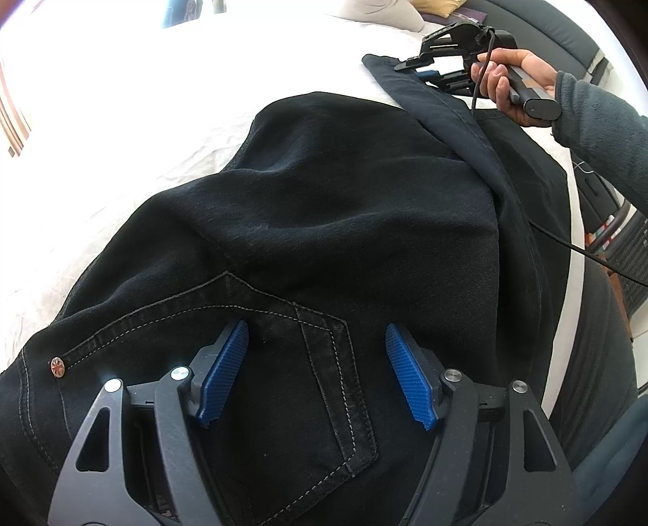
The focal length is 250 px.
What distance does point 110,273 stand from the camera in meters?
0.130

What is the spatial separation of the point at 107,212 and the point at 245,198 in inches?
6.03

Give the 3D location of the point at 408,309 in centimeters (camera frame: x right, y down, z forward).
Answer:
(5.0, 2.6, 13.4)

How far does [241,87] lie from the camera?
25.7cm

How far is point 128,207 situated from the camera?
0.174 meters

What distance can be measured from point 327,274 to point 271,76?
308 millimetres

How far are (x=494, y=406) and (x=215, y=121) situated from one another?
0.315 m

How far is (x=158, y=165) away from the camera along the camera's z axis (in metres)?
0.195

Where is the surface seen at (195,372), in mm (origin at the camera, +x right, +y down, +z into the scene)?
(-46, 40, 80)

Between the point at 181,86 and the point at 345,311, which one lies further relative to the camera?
the point at 181,86

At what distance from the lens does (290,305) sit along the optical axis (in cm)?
14.0

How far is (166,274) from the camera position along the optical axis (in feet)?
0.427

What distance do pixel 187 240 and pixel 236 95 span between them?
8.78 inches

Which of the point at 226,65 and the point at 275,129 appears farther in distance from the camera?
the point at 226,65

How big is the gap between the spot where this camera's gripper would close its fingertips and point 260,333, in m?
0.034

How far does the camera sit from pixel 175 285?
13.0 centimetres

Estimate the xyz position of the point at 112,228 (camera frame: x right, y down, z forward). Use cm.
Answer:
(-18.0, -3.0, 16.2)

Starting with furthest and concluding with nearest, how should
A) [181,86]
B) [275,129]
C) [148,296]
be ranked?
[181,86]
[275,129]
[148,296]

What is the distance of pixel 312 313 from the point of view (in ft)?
0.455

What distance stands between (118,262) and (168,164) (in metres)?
0.114

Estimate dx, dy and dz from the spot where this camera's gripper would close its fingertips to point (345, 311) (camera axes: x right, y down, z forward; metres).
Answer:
(0.015, -0.008, 0.009)

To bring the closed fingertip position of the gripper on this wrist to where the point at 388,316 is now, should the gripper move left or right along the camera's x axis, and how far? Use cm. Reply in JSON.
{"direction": "right", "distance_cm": 3.9}

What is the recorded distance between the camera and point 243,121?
22.9 cm

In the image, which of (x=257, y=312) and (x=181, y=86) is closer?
(x=257, y=312)

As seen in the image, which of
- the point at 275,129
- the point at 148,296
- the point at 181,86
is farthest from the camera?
the point at 181,86
